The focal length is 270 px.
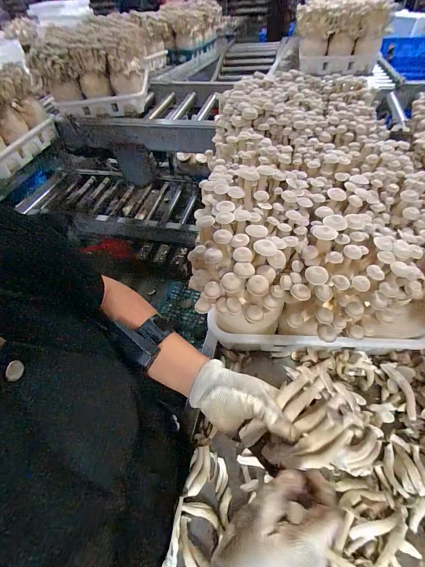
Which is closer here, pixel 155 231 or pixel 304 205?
pixel 304 205

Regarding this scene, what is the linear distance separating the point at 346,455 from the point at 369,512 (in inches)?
3.59

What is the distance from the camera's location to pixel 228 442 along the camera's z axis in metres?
0.501

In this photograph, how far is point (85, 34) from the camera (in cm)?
129.1

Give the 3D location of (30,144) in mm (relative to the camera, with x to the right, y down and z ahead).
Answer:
(-853, -651, 1282)

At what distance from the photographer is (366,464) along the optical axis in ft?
1.404

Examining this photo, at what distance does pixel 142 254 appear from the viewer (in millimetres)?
2007

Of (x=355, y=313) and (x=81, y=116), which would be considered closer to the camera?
(x=355, y=313)

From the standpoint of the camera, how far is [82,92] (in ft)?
4.618

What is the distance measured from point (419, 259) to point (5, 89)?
161.6cm

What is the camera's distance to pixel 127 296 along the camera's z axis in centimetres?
39.2

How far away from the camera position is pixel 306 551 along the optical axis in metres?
0.201

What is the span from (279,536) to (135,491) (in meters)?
0.264

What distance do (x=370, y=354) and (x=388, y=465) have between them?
20.9 cm

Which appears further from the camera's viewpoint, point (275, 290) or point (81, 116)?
point (81, 116)

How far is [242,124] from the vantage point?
0.701 meters

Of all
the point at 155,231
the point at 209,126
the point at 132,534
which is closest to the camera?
the point at 132,534

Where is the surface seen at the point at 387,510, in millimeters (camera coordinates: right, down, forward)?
(266, 346, 416)

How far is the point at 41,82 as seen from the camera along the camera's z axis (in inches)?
52.41

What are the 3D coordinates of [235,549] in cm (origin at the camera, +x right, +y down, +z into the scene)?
(1.8, 20.5, 21.0)

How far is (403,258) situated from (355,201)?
144 millimetres

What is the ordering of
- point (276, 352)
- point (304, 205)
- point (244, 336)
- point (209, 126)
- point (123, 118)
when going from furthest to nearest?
point (123, 118) > point (209, 126) > point (276, 352) > point (244, 336) > point (304, 205)

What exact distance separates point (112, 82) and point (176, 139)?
471 millimetres
